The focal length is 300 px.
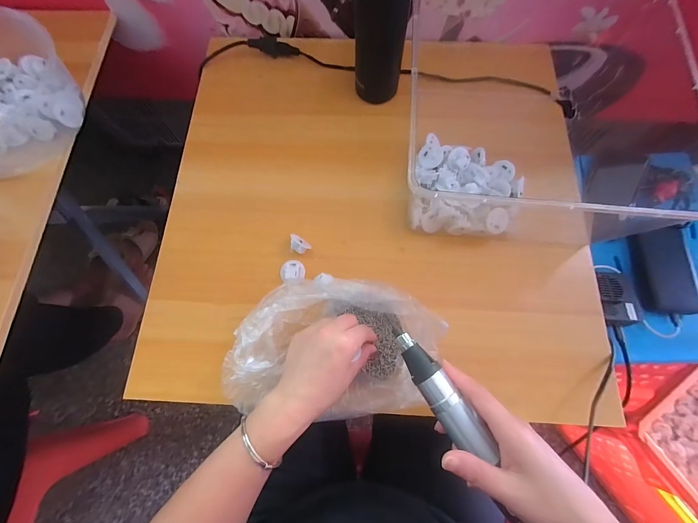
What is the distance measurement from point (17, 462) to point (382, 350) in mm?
630

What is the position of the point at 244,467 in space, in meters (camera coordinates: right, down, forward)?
(-0.097, 0.192, 0.278)

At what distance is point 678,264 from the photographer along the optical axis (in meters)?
0.52

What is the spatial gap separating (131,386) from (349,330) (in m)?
0.28

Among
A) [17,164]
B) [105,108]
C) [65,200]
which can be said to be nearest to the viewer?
[17,164]

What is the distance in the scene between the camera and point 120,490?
0.80 m

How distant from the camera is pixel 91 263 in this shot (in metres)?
0.89

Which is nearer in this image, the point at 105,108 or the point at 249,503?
the point at 249,503

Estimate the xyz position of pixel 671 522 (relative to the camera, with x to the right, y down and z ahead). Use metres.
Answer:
(0.710, 0.575, 0.658)

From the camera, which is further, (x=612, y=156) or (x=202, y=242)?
(x=612, y=156)

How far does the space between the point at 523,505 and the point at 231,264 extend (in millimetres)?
418

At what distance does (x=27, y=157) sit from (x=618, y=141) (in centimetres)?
142.7

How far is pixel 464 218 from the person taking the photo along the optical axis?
0.40 m

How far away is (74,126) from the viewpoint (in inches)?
17.48

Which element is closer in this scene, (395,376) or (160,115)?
(395,376)

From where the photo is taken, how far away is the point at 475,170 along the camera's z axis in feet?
1.32

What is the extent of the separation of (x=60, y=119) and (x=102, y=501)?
37.16 inches

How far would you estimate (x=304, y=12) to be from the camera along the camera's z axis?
1.773 ft

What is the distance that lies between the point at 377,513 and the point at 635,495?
0.83m

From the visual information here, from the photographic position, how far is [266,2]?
0.53m

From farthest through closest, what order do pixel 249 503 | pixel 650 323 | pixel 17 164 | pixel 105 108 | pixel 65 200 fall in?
pixel 105 108 > pixel 65 200 > pixel 650 323 > pixel 17 164 > pixel 249 503

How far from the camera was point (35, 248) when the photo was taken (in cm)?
39.8

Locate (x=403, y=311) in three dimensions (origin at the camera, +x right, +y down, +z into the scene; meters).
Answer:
(0.064, 0.058, 0.349)
